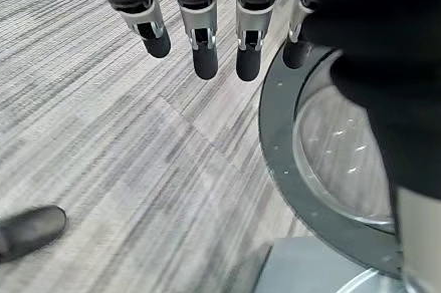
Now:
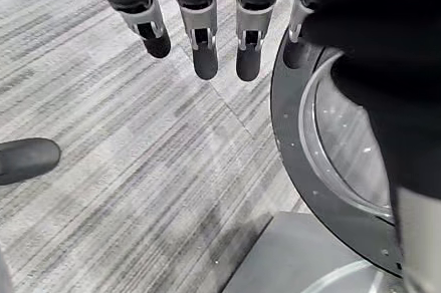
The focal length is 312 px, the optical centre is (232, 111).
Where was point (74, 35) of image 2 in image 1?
[61, 100]
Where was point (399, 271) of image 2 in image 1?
[399, 274]
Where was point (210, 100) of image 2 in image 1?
[196, 142]
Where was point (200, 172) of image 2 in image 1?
[197, 213]
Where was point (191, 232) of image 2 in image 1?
[199, 275]
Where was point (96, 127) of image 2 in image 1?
[93, 186]
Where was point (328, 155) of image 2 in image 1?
[320, 178]
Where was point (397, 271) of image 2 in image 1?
[397, 274]
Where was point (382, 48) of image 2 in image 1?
on the gripper
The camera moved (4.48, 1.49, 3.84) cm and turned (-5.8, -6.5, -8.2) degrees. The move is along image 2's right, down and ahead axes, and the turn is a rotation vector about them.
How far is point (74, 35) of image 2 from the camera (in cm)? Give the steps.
Same point in image 1: (61, 100)
Lens distortion: small
Corrected for the turn = (61, 100) rotated by (5.8, 6.5, 8.2) degrees = (108, 49)
Disparity in x = 108 − 74 = 34 px
Pixels from centre = 108 − 232 = -124 px
Depth = (focal length × move right − pixels from centre × move ahead) / disparity = (312 × 4.48 − (-124) × 3.84) / 34 = (1397.76 − (-476.16)) / 34 = 1873.92 / 34 = 55.1 cm
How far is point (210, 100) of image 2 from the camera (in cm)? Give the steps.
Same point in image 1: (196, 142)
Lens distortion: small
Corrected for the turn = (196, 142) rotated by (5.8, 6.5, 8.2) degrees = (230, 107)
Disparity in x = 230 − 210 = 20 px
Pixels from centre = 230 − 232 = -2 px
Depth = (focal length × move right − pixels from centre × move ahead) / disparity = (312 × 4.48 − (-2) × 3.84) / 20 = (1397.76 − (-7.68)) / 20 = 1405.44 / 20 = 70.3 cm
